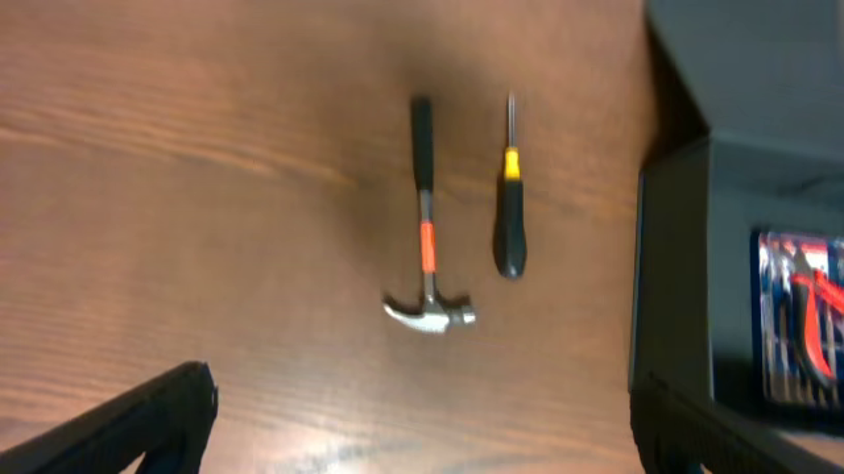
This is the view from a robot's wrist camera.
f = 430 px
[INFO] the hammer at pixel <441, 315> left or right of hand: right
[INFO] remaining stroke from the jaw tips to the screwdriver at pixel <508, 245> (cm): 21.2
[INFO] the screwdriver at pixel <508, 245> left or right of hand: right
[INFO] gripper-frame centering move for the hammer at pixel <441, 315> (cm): right by 1.2 / down by 11.4
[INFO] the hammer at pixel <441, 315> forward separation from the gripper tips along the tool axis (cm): 18.3
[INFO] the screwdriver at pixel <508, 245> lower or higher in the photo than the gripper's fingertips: higher
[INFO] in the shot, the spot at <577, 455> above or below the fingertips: below
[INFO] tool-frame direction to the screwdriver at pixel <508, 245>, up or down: down
